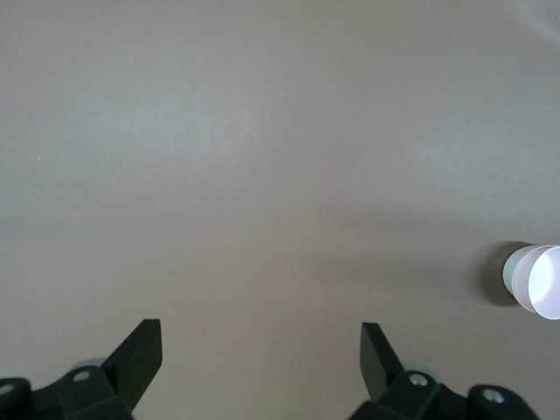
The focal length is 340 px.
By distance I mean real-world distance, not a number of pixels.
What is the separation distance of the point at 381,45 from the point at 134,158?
45.6 centimetres

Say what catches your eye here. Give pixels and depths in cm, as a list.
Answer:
- whitish outer wall (516, 272): 54.3 cm

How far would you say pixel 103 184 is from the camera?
1.936 feet

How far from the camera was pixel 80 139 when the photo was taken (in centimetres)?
58.1

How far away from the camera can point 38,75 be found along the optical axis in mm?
569

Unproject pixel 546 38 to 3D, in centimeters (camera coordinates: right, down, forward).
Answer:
(42.5, -28.3, 54.4)

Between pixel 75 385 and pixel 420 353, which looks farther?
pixel 420 353

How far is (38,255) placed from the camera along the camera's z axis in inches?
23.96

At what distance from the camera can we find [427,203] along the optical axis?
1.908ft

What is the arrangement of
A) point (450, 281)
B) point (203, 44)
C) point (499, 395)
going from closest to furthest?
point (499, 395) → point (203, 44) → point (450, 281)

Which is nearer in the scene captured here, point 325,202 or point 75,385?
point 75,385

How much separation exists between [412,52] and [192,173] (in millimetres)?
419

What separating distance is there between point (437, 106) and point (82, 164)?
0.61 meters

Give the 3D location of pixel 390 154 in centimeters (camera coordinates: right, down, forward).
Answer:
(18.3, -10.0, 57.3)

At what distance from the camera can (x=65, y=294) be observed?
617 mm

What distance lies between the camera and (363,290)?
0.60 meters

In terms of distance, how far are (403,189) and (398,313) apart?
222 millimetres

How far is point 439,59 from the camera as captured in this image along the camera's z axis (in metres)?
0.55
